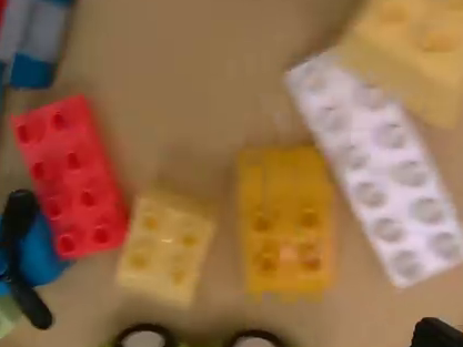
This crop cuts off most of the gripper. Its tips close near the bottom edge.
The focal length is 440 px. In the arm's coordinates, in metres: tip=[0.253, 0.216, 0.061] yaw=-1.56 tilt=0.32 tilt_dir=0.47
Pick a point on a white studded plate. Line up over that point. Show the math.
White studded plate: at (381, 167)
Where the gripper would land: (233, 233)
Gap right in the picture ≈ 0.055 m
Gap up in the picture ≈ 0.029 m
Picture right, in the arm's axes = (cos(yaw), sin(yaw)) = (cos(-1.56), sin(-1.56)) = (0.011, -1.000)
Picture up, in the arm's axes = (-sin(yaw), cos(yaw)) = (1.000, 0.011)
Move = gap right × picture right + gap up × picture up = 0.055 × (0.011, -1.000) + 0.029 × (1.000, 0.011) = (0.030, -0.055) m
Goal = tip + move = (0.253, 0.216) + (0.030, -0.055) = (0.283, 0.161) m
Distance to move = √(0.030² + (-0.055)²) = 0.063 m
Lined up to begin with (within 0.02 m)? 0.063 ≥ 0.02, so no
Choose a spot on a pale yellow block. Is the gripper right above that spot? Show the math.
Pale yellow block: at (167, 246)
Where the gripper would land: (233, 233)
Gap right in the picture ≈ -0.024 m
Gap up in the picture ≈ -0.001 m
Picture right, in the arm's axes = (cos(yaw), sin(yaw)) = (cos(-1.56), sin(-1.56)) = (0.011, -1.000)
Picture up, in the arm's axes = (-sin(yaw), cos(yaw)) = (1.000, 0.011)
Move = gap right × picture right + gap up × picture up = -0.024 × (0.011, -1.000) + (-0.001) × (1.000, 0.011) = (-0.001, 0.024) m
Goal = tip + move = (0.253, 0.216) + (-0.001, 0.024) = (0.252, 0.240) m
Distance to move = √((-0.001)² + 0.024²) = 0.024 m
Lined up (within 0.02 m)? 0.024 ≥ 0.02, so no
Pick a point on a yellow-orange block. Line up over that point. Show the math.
Yellow-orange block: at (287, 221)
Where the gripper would land: (233, 233)
Gap right in the picture ≈ 0.020 m
Gap up in the picture ≈ 0.011 m
Picture right, in the arm's axes = (cos(yaw), sin(yaw)) = (cos(-1.56), sin(-1.56)) = (0.011, -1.000)
Picture up, in the arm's axes = (-sin(yaw), cos(yaw)) = (1.000, 0.011)
Move = gap right × picture right + gap up × picture up = 0.020 × (0.011, -1.000) + 0.011 × (1.000, 0.011) = (0.011, -0.020) m
Goal = tip + move = (0.253, 0.216) + (0.011, -0.020) = (0.264, 0.196) m
Distance to move = √(0.011² + (-0.020)²) = 0.023 m
Lined up to begin with (within 0.02 m)? 0.023 ≥ 0.02, so no
